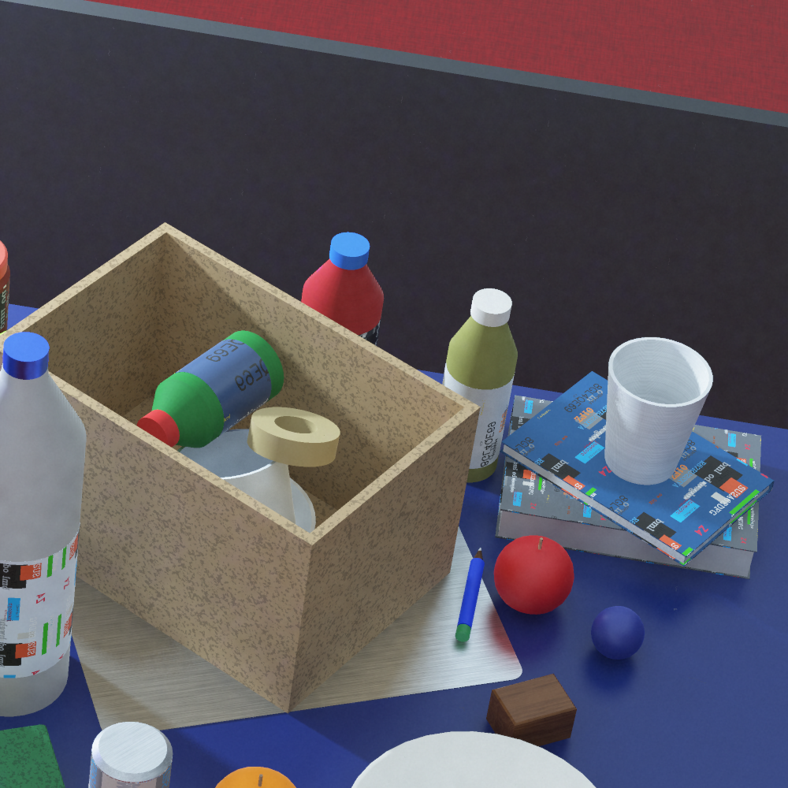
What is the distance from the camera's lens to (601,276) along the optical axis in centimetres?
291.1

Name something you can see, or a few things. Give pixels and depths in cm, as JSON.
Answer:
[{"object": "bottle", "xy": [214, 392], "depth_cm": 237.1}]

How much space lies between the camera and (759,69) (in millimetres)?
4163

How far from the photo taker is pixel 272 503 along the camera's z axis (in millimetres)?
2362

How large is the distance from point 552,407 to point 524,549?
18.2 centimetres

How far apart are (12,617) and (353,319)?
411 mm

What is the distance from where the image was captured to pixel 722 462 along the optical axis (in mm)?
2552

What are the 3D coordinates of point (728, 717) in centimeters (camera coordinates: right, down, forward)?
(24.7, 23.9, 240.2)

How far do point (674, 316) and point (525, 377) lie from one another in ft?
0.52

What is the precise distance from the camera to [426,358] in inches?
117.96

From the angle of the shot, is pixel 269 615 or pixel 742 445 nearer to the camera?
pixel 269 615

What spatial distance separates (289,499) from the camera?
93.79 inches

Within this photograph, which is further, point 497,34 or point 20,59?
point 497,34

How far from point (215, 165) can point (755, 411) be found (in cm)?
55.0

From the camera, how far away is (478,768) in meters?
2.32

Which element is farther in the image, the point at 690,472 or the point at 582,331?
the point at 582,331

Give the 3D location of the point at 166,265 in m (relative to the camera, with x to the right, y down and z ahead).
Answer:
(-0.174, -0.098, 2.496)

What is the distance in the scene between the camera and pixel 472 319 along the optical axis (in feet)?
8.14
